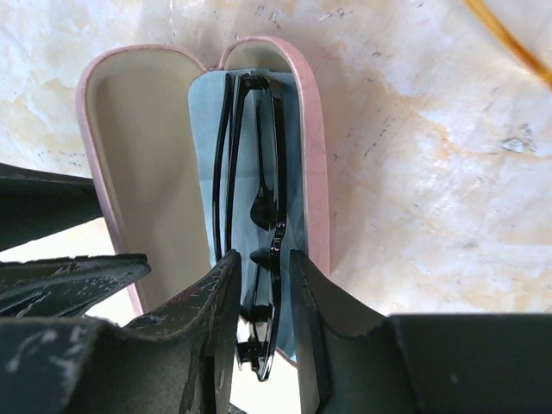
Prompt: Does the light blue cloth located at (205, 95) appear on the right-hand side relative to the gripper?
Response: Nope.

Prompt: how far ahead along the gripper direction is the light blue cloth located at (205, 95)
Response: 2.0 inches.

